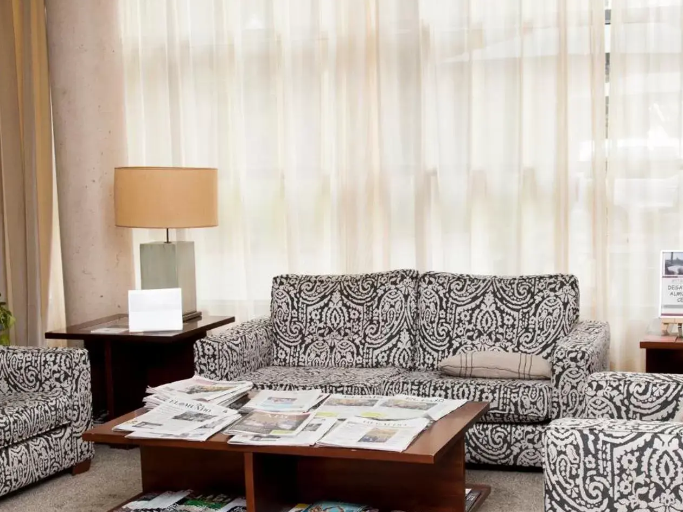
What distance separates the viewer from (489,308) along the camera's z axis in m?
5.08

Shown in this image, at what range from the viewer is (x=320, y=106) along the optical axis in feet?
19.5

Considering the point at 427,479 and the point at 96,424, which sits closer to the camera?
the point at 427,479

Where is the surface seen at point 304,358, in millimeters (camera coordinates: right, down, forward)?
(-180, 501, 5252)

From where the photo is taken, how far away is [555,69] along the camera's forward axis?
220 inches

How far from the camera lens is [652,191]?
18.0 ft

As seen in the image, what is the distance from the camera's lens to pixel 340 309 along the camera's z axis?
5.28 m

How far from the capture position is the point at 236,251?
617cm

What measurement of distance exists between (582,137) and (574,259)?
2.05ft

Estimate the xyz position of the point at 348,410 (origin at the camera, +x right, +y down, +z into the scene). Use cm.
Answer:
(3, 56, 386)

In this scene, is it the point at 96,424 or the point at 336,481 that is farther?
the point at 96,424

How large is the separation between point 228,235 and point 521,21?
1980 mm

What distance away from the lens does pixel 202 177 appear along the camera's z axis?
214 inches

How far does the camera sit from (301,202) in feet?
19.8

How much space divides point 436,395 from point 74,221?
2.47 metres

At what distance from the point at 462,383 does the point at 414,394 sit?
0.71ft

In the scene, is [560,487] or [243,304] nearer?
[560,487]

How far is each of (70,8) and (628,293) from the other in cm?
335

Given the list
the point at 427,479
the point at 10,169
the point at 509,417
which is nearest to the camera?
the point at 427,479

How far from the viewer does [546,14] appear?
557cm

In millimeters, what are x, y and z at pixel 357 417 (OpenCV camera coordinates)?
(55, 565, 3757)

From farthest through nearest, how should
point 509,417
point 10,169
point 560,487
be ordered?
point 10,169 > point 509,417 > point 560,487

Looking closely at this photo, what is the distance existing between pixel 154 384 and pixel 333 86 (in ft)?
6.18
